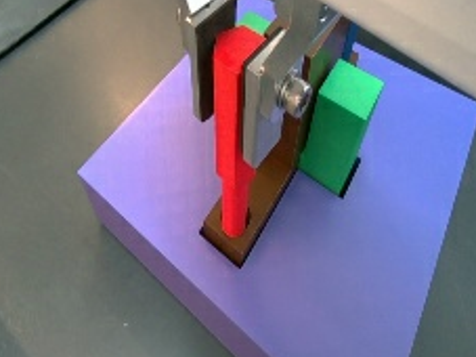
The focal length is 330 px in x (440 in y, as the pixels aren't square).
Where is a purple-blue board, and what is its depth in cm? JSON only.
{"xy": [326, 307], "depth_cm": 19.2}
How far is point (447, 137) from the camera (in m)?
0.25
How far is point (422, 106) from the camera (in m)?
0.26
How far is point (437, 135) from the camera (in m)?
0.25
